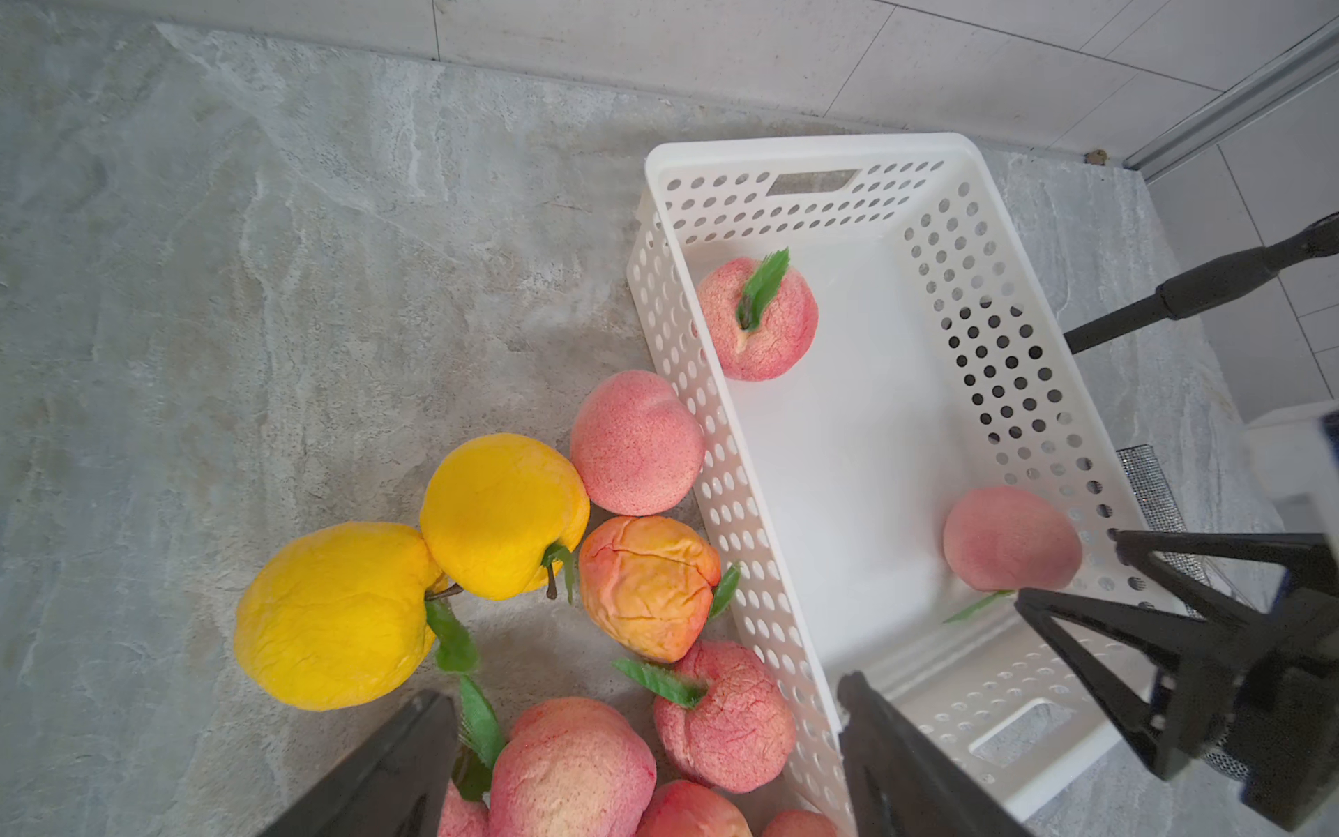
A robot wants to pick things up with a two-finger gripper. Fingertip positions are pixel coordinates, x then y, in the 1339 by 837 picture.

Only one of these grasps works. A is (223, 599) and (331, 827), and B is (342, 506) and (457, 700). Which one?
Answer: B

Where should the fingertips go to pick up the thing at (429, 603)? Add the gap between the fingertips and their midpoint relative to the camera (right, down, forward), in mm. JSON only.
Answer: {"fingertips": [[414, 458], [521, 625]], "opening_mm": 85, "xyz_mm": [-84, 45, 210]}

